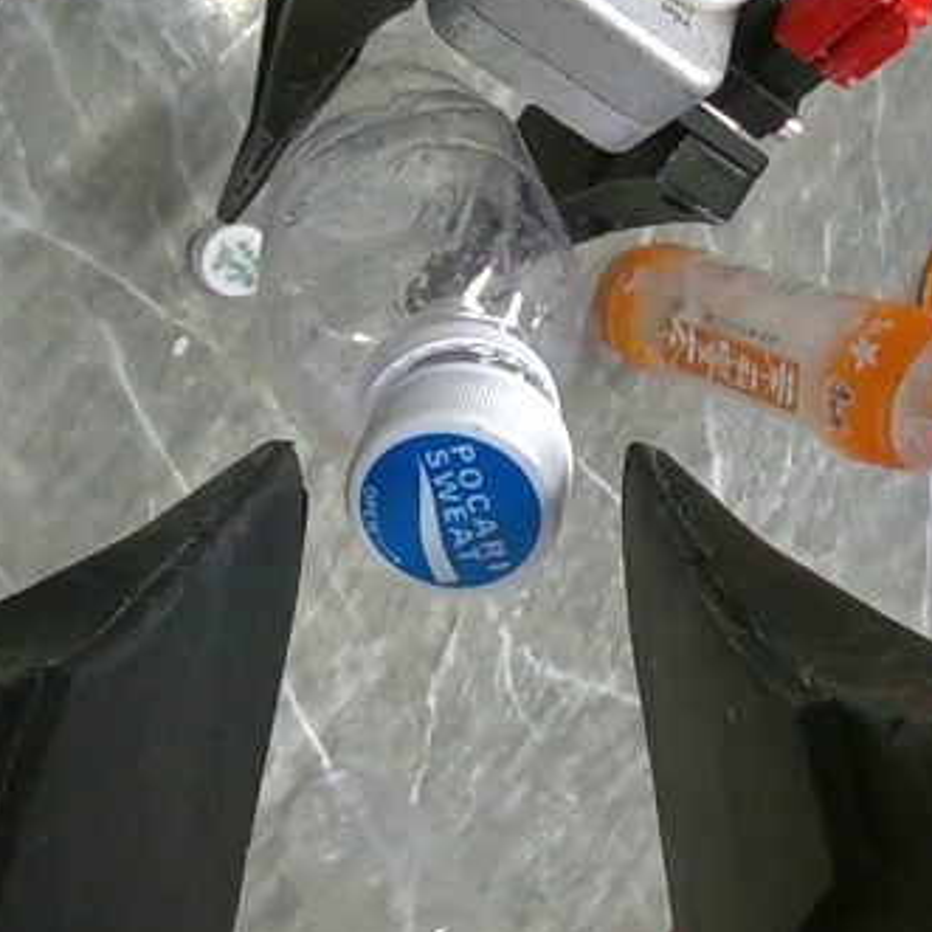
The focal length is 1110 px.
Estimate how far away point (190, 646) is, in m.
0.096
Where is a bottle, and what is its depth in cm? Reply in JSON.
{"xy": [874, 375], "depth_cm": 40.3}
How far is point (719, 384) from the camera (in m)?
0.476
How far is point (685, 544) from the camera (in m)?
0.103
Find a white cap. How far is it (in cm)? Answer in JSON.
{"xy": [466, 460], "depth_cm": 14.1}
